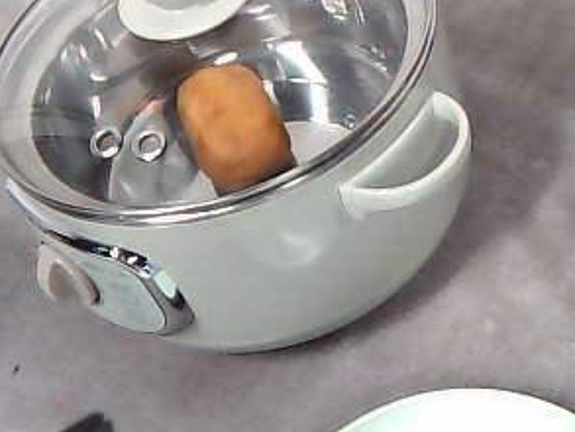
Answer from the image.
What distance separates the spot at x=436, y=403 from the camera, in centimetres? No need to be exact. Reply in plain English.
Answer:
The estimated depth of the spot at x=436, y=403 from the camera is 43 centimetres.
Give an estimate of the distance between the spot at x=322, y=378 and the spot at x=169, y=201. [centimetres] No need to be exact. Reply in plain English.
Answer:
From the spot at x=322, y=378 to the spot at x=169, y=201 it is 15 centimetres.
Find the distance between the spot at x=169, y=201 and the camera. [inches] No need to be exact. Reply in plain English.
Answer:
The distance between the lens and the spot at x=169, y=201 is 22 inches.
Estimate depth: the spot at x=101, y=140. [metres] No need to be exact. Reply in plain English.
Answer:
The camera sees the spot at x=101, y=140 at a depth of 0.54 metres.
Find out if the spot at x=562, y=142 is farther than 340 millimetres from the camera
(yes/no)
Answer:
yes
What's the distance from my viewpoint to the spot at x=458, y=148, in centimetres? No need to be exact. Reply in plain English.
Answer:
The spot at x=458, y=148 lies at roughly 40 centimetres from the camera.
